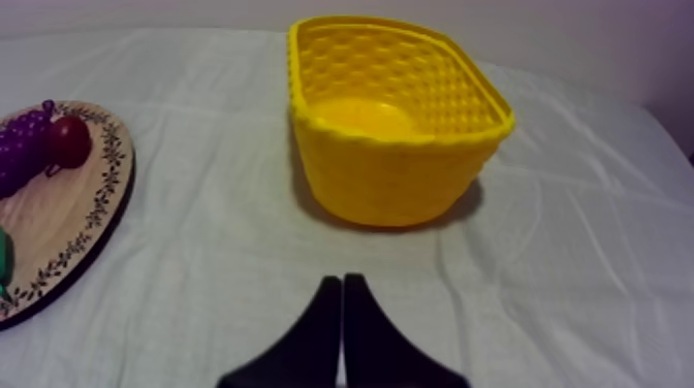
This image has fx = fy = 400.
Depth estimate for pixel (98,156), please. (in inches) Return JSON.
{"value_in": 13.1}
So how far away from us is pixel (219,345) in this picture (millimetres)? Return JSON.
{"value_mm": 243}
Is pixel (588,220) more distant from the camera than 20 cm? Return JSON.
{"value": true}
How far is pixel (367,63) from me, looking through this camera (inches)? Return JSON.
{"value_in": 17.0}
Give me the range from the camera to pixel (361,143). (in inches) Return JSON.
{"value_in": 10.0}
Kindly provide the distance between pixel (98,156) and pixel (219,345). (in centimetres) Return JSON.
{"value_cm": 23.1}
